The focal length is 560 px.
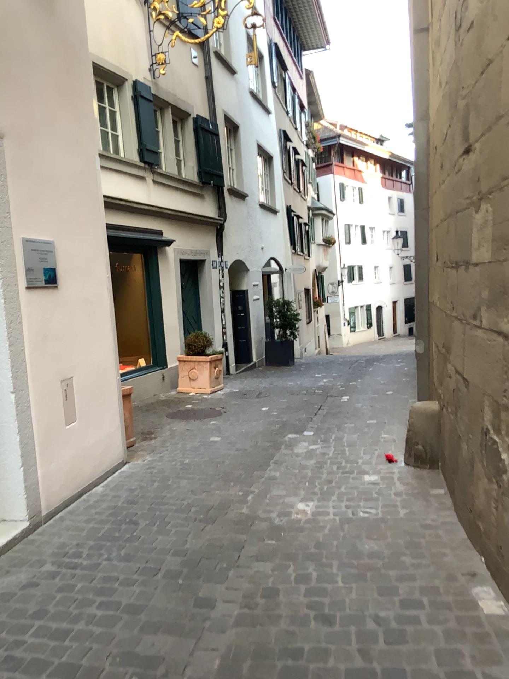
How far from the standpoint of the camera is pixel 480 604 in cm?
226

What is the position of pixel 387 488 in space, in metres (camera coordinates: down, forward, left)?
(1.04, 3.75, -0.89)

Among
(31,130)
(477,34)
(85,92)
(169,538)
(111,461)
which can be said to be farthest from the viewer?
(111,461)

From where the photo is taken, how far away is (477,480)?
2.71 metres

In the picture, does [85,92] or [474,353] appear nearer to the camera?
[474,353]

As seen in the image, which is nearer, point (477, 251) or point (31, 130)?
point (477, 251)

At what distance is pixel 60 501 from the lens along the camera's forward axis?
11.9 feet

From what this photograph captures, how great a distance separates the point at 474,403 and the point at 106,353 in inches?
108

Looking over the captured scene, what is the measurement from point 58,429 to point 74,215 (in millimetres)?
1468

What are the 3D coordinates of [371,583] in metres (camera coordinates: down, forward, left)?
(1.13, 2.52, -0.53)

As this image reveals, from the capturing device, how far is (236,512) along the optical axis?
350 cm

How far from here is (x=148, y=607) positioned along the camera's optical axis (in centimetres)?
244

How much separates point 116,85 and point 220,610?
4263mm

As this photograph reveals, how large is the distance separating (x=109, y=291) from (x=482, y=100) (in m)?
2.99

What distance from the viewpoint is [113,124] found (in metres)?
4.78

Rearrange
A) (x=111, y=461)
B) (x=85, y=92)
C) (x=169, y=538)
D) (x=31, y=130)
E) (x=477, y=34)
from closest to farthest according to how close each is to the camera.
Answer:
1. (x=477, y=34)
2. (x=169, y=538)
3. (x=31, y=130)
4. (x=85, y=92)
5. (x=111, y=461)

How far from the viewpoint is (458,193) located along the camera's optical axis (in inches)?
118

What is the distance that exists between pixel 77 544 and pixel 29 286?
1.50 m

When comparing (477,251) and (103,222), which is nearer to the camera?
(477,251)

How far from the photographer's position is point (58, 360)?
3.64 meters

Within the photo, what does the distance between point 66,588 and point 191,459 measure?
6.78ft

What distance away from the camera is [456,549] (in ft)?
9.10

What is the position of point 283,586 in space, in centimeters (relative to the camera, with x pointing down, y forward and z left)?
(116, 257, -14)
